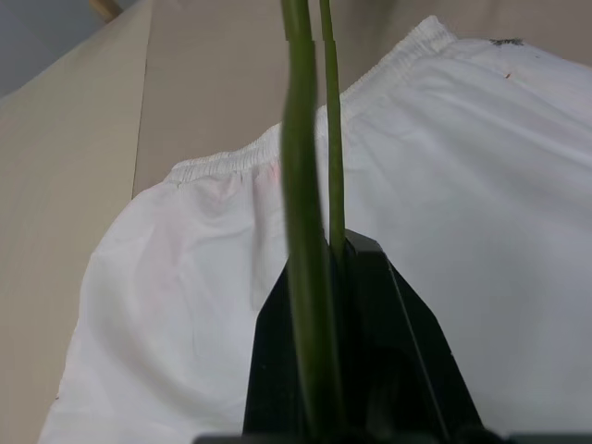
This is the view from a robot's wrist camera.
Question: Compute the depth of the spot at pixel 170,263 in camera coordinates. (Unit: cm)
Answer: 25.2 cm

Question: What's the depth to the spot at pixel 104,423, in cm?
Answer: 22.5 cm

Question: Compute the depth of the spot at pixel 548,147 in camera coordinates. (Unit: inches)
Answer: 7.0 in

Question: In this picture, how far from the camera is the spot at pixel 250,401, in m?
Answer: 0.057 m

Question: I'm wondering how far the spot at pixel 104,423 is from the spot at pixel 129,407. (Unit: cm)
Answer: 2.1 cm

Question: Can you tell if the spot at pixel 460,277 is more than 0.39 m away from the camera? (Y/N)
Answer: N

